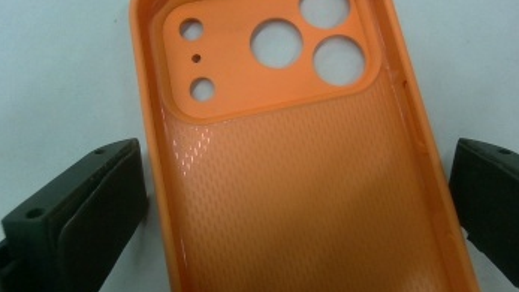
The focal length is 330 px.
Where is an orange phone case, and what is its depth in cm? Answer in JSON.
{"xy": [310, 225], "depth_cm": 9.3}
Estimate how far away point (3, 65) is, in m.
0.10
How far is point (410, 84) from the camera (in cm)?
9.3
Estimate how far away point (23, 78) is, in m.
0.10
